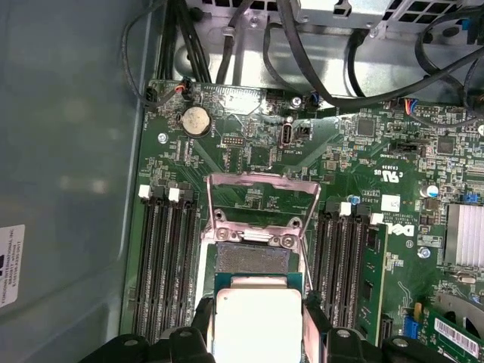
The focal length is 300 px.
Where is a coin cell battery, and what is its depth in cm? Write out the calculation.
Location: (197, 119)
Endpoints: (186, 130), (205, 110)
Span in the image = √((205 − 186)² + (130 − 110)²) = 28 px
Real span ≈ 2.0 cm
Distance = focal length × real span ÷ span in the image = 300 × 2.0 ÷ 28 = 21.4 cm
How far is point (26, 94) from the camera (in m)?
0.113
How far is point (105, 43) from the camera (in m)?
0.166
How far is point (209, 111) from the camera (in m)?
0.221
